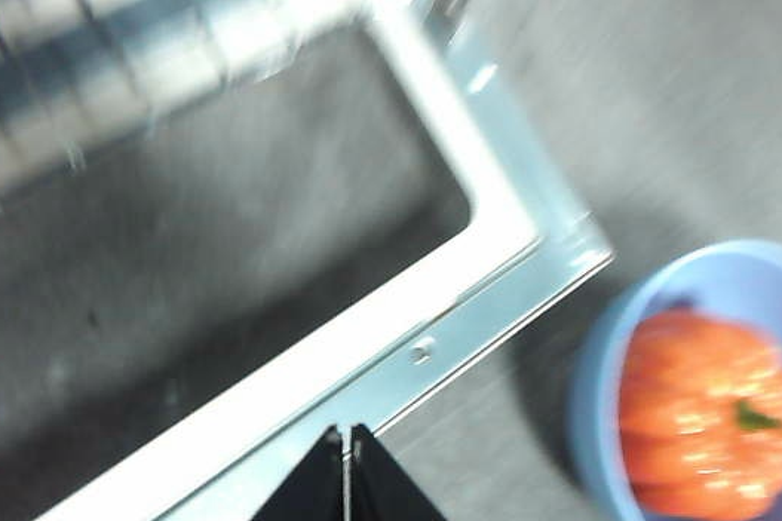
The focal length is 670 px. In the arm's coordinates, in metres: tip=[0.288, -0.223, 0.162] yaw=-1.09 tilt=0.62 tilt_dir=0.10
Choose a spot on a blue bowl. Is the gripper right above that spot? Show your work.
Blue bowl: pixel (750, 282)
Spot straight below the gripper: (270, 439)
Error right in the image: about 0.205 m
Error up in the image: about 0.064 m
Image right, in the arm's axes = (cos(yaw), sin(yaw)) = (cos(-1.09), sin(-1.09)) = (0.462, -0.887)
Image up, in the arm's axes = (-sin(yaw), cos(yaw)) = (0.887, 0.462)
Move = error right * image right + error up * image up = 0.205 * (0.462, -0.887) + 0.064 * (0.887, 0.462) = (0.151, -0.152) m
New position = tip + move = (0.288, -0.223) + (0.151, -0.152) = (0.439, -0.375) m
Distance to move = sqrt(0.151^2 + (-0.152)^2) = 0.214 m
Lined up (within 0.02 m)? 0.214 >= 0.02, so no
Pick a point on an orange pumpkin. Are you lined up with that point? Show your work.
Orange pumpkin: pixel (714, 431)
Spot straight below the gripper: (270, 439)
Error right in the image: about 0.163 m
Error up in the image: about 0.002 m
Image right, in the arm's axes = (cos(yaw), sin(yaw)) = (cos(-1.09), sin(-1.09)) = (0.462, -0.887)
Image up, in the arm's axes = (-sin(yaw), cos(yaw)) = (0.887, 0.462)
Move = error right * image right + error up * image up = 0.163 * (0.462, -0.887) + 0.002 * (0.887, 0.462) = (0.077, -0.144) m
New position = tip + move = (0.288, -0.223) + (0.077, -0.144) = (0.365, -0.367) m
Distance to move = sqrt(0.077^2 + (-0.144)^2) = 0.163 m
Lined up (within 0.02 m)? 0.163 >= 0.02, so no
